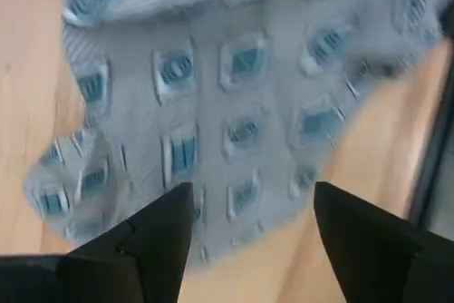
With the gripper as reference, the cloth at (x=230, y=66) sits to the left.
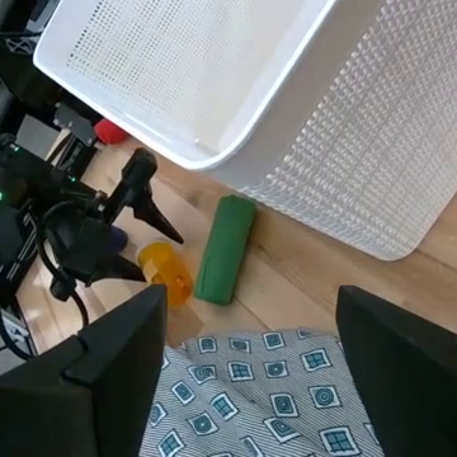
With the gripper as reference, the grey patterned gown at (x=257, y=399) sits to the right.
